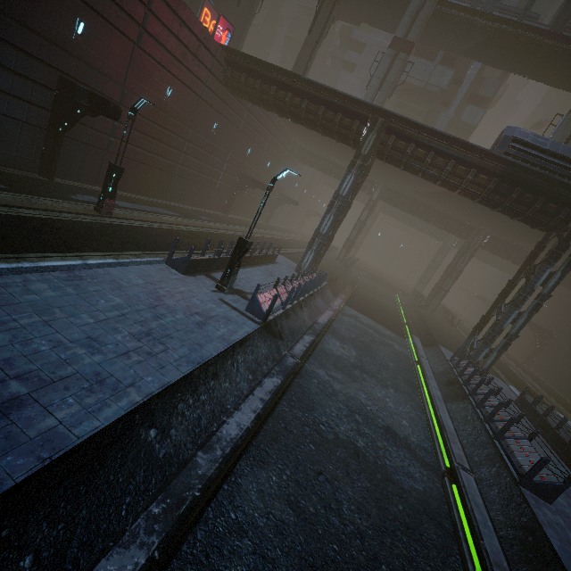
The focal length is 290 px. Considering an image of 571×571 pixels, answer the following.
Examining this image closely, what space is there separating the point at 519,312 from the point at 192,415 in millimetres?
21611

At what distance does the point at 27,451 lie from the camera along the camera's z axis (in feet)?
13.2

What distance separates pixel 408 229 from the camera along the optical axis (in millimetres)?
68938

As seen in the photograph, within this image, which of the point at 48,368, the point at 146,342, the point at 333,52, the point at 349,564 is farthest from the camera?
the point at 333,52

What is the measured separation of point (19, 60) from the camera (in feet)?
40.0

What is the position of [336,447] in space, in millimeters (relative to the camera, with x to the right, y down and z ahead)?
(1546, 4879, 8602)

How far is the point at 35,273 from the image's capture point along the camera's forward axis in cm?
762

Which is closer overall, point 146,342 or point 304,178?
point 146,342

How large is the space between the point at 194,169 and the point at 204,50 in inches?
325

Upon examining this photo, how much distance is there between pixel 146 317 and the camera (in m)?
8.16

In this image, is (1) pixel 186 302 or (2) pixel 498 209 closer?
(1) pixel 186 302

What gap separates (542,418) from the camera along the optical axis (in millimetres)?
15133

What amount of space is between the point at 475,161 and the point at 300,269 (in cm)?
1299

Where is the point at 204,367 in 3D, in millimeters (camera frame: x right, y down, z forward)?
(-2161, 2185, 7641)

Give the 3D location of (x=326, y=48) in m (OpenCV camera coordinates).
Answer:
(7.74, -44.21, 53.28)

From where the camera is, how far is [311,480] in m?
7.14

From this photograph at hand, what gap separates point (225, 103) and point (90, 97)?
13157mm

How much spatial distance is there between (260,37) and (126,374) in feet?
229

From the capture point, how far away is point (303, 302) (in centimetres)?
1712

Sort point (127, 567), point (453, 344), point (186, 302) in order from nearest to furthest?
point (127, 567) → point (186, 302) → point (453, 344)

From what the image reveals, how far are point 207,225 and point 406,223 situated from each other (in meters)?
40.5

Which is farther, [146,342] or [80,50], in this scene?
[80,50]

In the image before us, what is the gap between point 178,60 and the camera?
1842 cm
